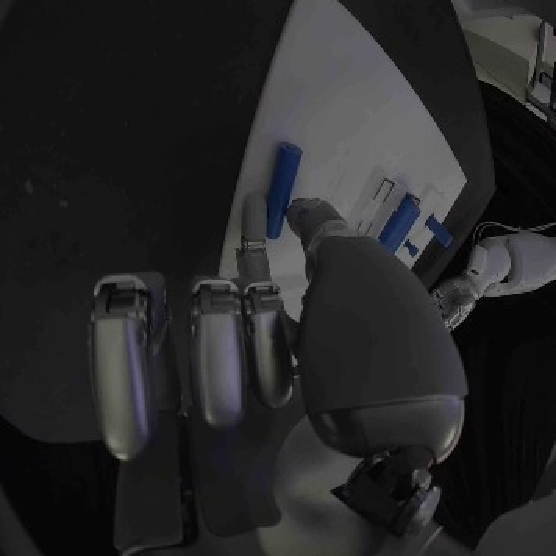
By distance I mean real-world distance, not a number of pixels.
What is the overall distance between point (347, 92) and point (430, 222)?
234mm

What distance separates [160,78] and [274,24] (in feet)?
0.197

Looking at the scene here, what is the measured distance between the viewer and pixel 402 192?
0.576 feet

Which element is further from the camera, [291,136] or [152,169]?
[291,136]

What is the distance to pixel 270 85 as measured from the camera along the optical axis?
93 millimetres

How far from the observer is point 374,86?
113mm

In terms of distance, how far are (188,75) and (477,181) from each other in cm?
54.1

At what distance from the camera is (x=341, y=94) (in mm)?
110

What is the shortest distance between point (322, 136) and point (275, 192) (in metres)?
0.045

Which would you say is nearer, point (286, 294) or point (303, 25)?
point (303, 25)

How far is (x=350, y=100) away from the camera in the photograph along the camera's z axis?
115 millimetres

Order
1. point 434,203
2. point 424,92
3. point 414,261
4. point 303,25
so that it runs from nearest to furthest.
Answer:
point 303,25
point 424,92
point 434,203
point 414,261

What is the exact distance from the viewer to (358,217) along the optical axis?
0.183 metres

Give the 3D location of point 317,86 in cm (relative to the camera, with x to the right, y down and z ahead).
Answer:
(2.2, -9.1, 10.3)

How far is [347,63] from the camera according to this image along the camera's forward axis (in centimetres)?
9.8

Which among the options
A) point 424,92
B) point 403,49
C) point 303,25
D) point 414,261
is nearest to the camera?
point 303,25

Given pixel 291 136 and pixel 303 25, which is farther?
pixel 291 136

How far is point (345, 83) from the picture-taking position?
106mm

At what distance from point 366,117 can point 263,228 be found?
101mm

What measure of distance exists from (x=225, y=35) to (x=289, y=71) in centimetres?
3.8

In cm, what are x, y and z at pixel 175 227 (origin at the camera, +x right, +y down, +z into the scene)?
(-6.6, -2.5, 12.5)

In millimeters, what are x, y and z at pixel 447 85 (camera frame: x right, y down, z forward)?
(170, -155, 131)

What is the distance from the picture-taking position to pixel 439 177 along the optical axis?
0.720 ft
